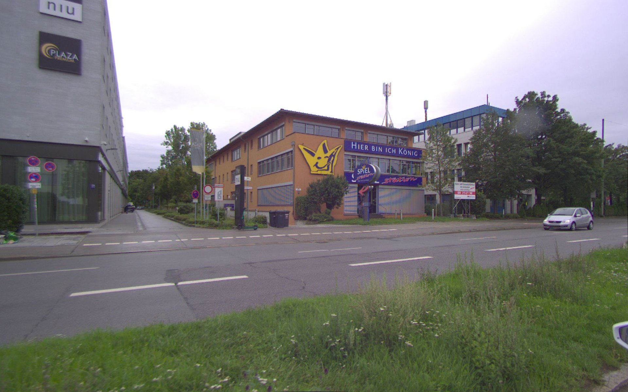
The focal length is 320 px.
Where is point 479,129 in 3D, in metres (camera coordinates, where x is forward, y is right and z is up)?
(36.40, 18.42, 7.49)

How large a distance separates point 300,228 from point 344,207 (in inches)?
556

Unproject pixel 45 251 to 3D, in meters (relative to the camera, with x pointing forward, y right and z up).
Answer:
(10.82, -9.11, -1.71)

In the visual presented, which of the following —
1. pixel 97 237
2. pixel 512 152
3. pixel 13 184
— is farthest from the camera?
pixel 512 152

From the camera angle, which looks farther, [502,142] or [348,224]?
[502,142]

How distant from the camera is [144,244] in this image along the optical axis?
41.5 ft

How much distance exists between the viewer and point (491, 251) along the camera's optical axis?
413 inches

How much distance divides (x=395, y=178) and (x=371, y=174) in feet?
41.4

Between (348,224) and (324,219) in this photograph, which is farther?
(324,219)

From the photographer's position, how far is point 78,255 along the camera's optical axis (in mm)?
10526

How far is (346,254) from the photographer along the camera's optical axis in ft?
33.6

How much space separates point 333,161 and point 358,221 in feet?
32.0

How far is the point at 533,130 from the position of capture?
3550cm

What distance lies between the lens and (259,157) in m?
37.9

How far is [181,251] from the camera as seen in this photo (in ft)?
36.8

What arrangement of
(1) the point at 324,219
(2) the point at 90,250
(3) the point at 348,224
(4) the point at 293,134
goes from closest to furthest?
(2) the point at 90,250 → (3) the point at 348,224 → (1) the point at 324,219 → (4) the point at 293,134

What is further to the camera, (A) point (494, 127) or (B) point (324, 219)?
(A) point (494, 127)

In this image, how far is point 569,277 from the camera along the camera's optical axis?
5057 millimetres

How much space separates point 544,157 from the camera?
1316 inches

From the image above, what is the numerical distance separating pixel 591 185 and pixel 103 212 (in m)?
52.4

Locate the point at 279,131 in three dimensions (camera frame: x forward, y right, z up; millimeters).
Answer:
(32818, -3713, 6571)

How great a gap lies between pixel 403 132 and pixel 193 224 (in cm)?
2801

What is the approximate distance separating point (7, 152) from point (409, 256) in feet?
72.4
